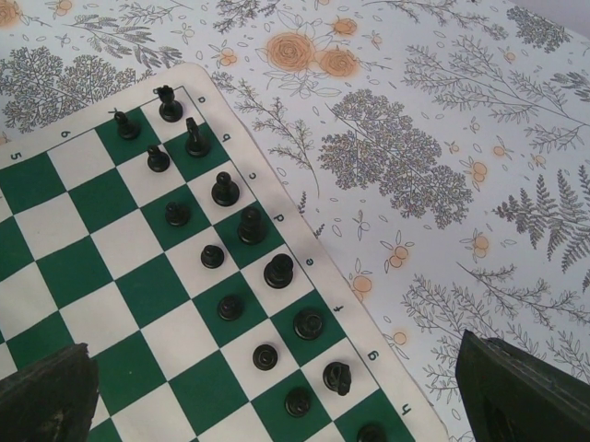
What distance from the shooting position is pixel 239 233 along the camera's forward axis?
267 millimetres

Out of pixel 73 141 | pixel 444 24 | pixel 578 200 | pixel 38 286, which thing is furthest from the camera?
pixel 444 24

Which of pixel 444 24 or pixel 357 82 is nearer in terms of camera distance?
pixel 357 82

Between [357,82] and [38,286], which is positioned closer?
[38,286]

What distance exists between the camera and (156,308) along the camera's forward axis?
0.827 feet

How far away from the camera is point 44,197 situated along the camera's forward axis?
10.50 inches

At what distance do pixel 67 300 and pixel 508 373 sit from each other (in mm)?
253

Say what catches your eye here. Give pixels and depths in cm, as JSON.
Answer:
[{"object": "board", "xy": [69, 276], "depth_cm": 25.2}]

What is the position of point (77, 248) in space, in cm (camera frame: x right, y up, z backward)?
(-14.6, -1.8, -25.9)

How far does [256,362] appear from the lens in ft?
0.801

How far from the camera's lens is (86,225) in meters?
0.264

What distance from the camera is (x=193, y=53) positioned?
0.318m

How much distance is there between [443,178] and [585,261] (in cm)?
11.8

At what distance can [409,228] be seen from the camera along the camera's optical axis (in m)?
0.290

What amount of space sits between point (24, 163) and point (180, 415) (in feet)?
0.674

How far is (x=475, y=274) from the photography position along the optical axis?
284mm

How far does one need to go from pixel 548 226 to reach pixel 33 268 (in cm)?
36.6

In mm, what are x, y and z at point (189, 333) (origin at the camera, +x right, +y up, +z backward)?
(-68, -72, -250)
